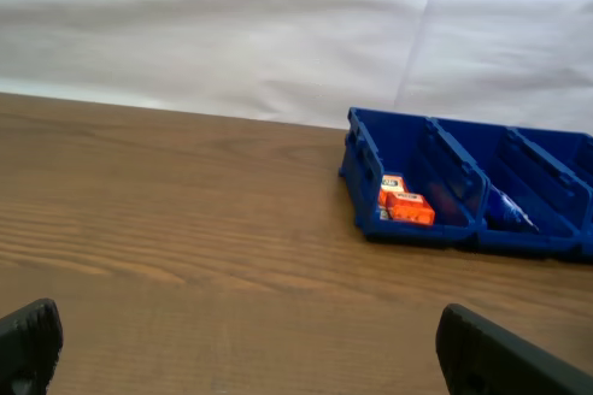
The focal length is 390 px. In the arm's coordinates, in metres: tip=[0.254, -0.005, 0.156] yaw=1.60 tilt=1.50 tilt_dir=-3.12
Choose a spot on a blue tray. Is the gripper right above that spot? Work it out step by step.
Blue tray: pixel (412, 225)
Going straight down, the gripper lands: below the picture
Error right in the picture ≈ 0.160 m
Error up in the picture ≈ 0.238 m
Picture right, in the arm's axes = (cos(yaw), sin(yaw)) = (cos(1.60), sin(1.60)) = (-0.029, 1.000)
Picture up, in the arm's axes = (-sin(yaw), cos(yaw)) = (-1.000, -0.029)
Move = error right * picture right + error up * picture up = 0.160 * (-0.029, 1.000) + 0.238 * (-1.000, -0.029) = (-0.243, 0.153) m
Goal = tip + move = (0.254, -0.005) + (-0.243, 0.153) = (0.011, 0.148) m
Length of the move = sqrt((-0.243)^2 + 0.153^2) = 0.287 m
Lined up (within 0.02 m)? 0.287 >= 0.02, so no
